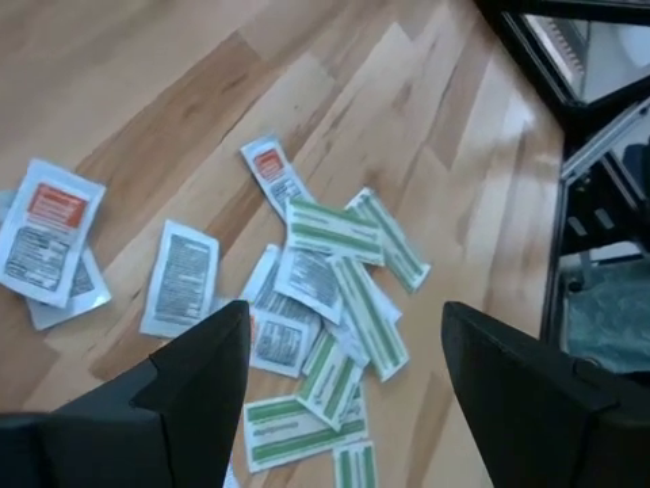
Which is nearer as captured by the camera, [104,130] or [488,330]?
[488,330]

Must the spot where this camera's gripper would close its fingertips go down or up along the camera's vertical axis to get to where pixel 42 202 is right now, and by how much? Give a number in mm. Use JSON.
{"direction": "up", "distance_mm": 39}

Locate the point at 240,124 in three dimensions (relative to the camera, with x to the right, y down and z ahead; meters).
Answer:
(-0.055, -0.078, 0.285)

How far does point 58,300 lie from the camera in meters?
0.19

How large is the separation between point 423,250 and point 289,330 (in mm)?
158

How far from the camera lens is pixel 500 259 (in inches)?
17.71

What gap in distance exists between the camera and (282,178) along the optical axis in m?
0.29

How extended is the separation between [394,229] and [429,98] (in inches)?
6.90

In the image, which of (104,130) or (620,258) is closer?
(104,130)

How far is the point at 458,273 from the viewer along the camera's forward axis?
39.6cm

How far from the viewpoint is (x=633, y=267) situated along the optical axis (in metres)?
2.26

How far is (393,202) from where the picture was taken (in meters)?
0.36

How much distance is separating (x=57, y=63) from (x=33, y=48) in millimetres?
12

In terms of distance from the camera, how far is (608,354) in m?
2.09

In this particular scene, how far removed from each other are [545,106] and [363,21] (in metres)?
0.38

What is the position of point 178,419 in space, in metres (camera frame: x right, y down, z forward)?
(-0.020, 0.024, 0.060)

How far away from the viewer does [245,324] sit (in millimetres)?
101

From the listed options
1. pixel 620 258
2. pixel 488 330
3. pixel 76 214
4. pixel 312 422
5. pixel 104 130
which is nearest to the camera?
pixel 488 330

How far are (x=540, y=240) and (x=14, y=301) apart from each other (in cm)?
51.6

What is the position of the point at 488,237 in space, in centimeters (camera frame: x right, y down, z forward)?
(16.4, -0.6, 44.6)

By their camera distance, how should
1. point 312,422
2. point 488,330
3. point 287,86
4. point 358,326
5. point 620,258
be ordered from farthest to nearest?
point 620,258, point 287,86, point 358,326, point 312,422, point 488,330

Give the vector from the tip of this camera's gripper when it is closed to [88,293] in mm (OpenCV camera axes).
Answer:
(-116, 3, 88)

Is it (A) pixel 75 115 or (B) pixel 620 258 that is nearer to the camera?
(A) pixel 75 115

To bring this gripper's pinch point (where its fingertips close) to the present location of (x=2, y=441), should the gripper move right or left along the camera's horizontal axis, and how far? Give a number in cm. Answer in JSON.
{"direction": "left", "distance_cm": 3.2}

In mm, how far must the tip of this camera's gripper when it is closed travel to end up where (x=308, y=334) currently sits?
164

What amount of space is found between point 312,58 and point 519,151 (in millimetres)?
325

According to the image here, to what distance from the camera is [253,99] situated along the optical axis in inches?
11.78
